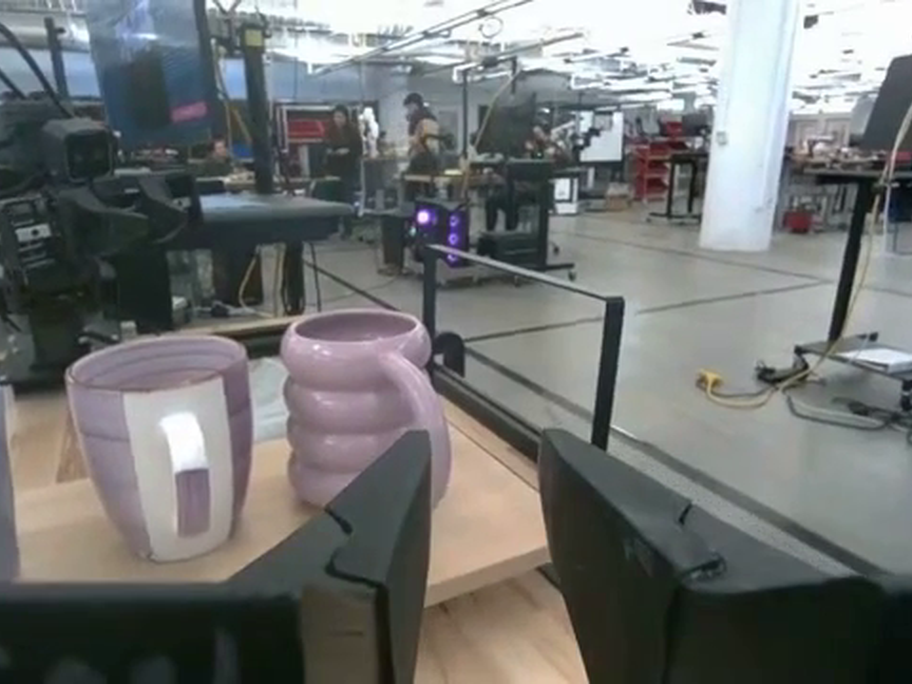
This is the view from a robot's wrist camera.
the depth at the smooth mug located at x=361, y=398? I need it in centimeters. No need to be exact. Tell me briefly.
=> About 33 centimetres from the camera.
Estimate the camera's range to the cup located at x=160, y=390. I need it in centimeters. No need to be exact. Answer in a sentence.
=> It's 28 centimetres away.
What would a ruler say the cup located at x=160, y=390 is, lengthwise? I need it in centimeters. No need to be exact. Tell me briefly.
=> Looks like 12 centimetres.
